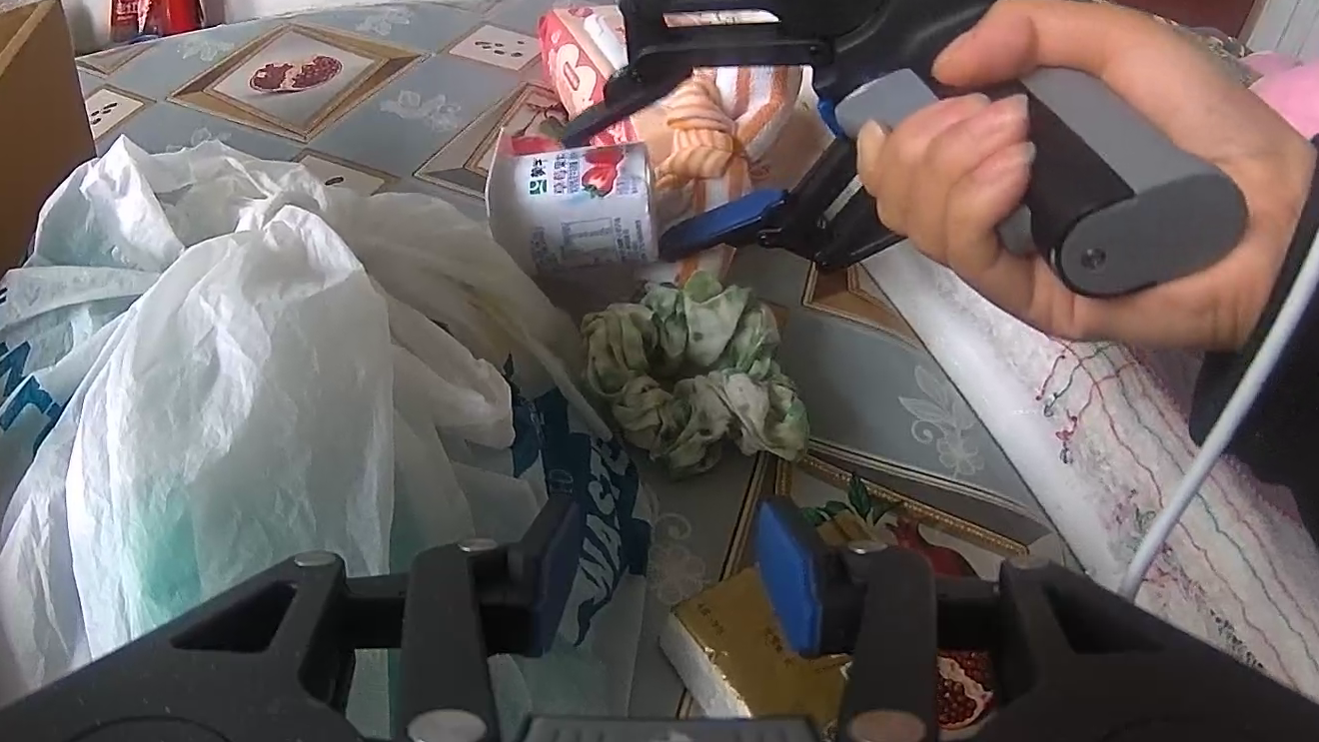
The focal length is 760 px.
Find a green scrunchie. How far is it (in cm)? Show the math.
Position in the image: (692, 377)
Edge pixels: (659, 285), (717, 459)
Apparent size = sqrt((717 - 659)^2 + (459 - 285)^2) = 183 px
Real size: about 7.0 cm
Depth = focal length * real size / apparent size = 760 * 7.0 / 183 = 29.1 cm
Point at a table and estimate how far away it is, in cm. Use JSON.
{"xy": [383, 98], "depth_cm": 43.3}
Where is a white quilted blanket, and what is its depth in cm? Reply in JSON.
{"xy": [1112, 457], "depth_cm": 26.3}
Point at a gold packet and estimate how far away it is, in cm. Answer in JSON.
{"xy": [752, 647], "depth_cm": 19.8}
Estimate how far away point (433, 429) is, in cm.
15.8
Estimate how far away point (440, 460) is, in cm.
15.7
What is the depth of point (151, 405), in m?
0.122
